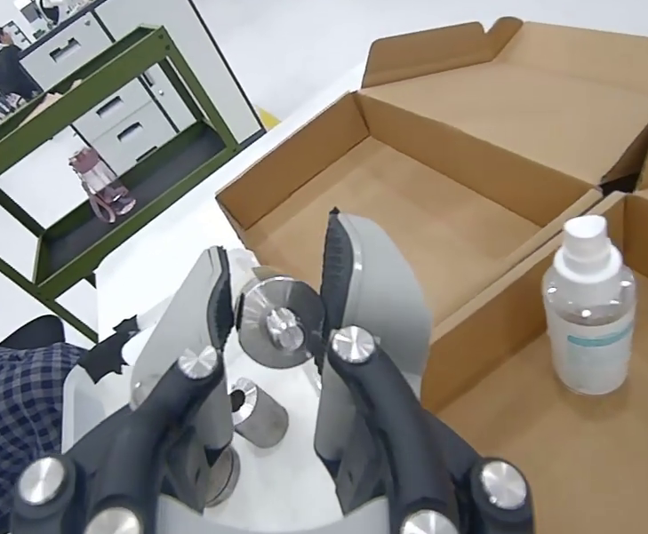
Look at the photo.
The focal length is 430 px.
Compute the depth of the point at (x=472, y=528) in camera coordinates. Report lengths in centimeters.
7.0

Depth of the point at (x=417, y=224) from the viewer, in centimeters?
41.2

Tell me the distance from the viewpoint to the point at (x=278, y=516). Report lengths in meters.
0.301

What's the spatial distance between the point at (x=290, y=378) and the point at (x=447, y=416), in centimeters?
13.7

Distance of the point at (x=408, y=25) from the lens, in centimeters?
222.1

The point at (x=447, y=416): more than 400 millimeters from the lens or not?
no

